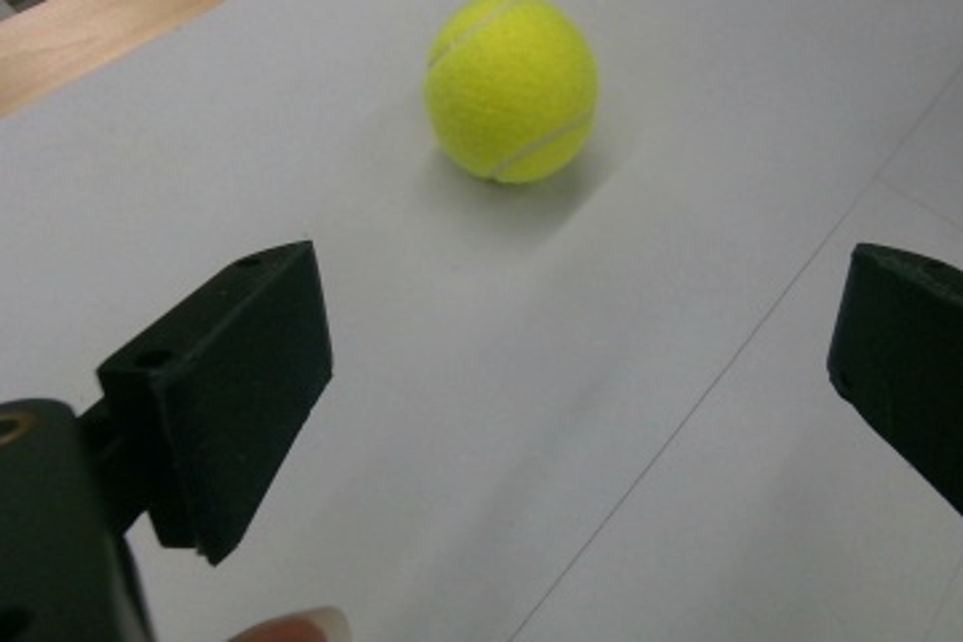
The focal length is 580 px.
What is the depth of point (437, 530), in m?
0.178
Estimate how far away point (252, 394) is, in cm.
7.6
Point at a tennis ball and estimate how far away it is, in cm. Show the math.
Location: (512, 89)
Edges: (423, 92), (597, 92)
Apparent size = 597 - 423 = 174 px
Physical size: about 6.3 cm
Distance from the camera = focal length * physical size / apparent size = 580 * 6.3 / 174 = 21.0 cm
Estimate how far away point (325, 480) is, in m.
0.184
